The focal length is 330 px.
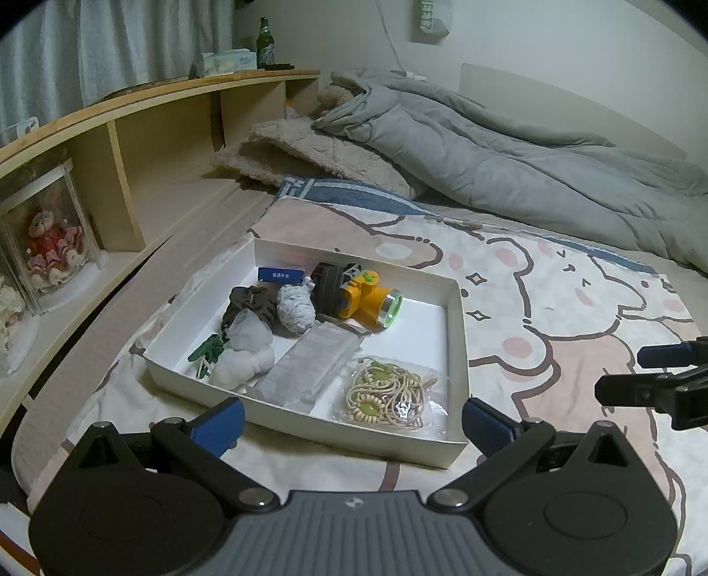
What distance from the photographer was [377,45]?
94.5 cm

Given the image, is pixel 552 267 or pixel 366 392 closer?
pixel 366 392

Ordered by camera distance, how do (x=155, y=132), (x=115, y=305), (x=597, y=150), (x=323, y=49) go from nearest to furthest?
1. (x=115, y=305)
2. (x=155, y=132)
3. (x=597, y=150)
4. (x=323, y=49)

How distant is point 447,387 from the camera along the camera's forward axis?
0.351 m

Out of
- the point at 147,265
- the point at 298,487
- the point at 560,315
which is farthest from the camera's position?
the point at 147,265

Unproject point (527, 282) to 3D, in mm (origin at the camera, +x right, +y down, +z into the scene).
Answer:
(306, -71, 522)

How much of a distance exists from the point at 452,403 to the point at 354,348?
119 millimetres

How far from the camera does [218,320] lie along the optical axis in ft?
1.316

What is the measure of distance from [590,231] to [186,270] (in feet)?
3.127

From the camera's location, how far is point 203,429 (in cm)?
10.1

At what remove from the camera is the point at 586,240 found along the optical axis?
0.708 meters

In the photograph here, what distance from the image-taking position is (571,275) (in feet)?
1.753

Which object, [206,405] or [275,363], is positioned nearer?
[206,405]

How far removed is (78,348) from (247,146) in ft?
2.049

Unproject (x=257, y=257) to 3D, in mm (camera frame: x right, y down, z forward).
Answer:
(-150, -103, 497)

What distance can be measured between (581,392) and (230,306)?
45.1cm

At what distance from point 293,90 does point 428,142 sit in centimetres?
74.5

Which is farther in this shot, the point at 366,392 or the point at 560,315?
the point at 560,315

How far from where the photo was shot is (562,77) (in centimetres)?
81.9

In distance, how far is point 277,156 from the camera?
28.46 inches

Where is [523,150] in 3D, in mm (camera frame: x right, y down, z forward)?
(494, -502, 772)

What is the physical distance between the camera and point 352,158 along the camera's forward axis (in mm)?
685

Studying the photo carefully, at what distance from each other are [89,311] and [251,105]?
0.871m
